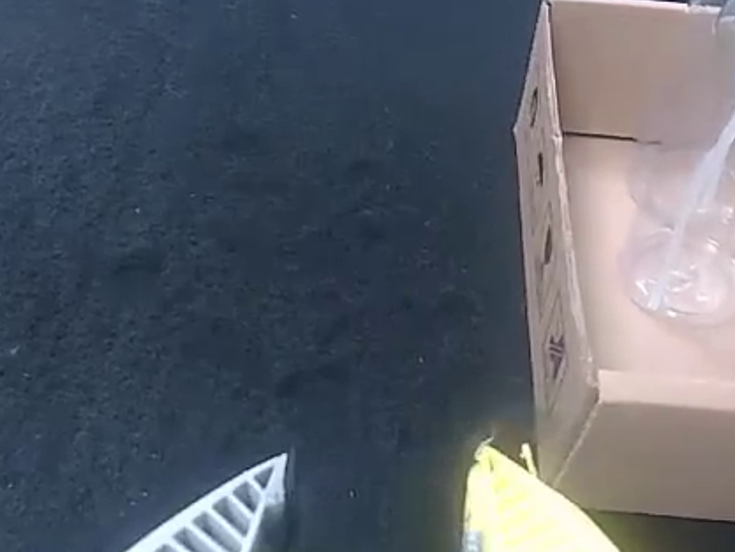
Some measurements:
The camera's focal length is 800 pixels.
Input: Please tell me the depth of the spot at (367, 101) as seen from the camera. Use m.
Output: The depth is 0.287 meters.
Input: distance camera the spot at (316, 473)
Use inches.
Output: About 7.8 inches.
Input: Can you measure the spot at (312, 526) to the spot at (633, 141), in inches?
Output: Roughly 7.0 inches in a straight line.
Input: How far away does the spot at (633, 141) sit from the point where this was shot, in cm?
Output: 28.3 centimeters, roughly.
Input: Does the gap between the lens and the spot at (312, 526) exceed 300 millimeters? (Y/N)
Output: N
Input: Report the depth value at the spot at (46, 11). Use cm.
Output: Looks like 30.6 centimeters.
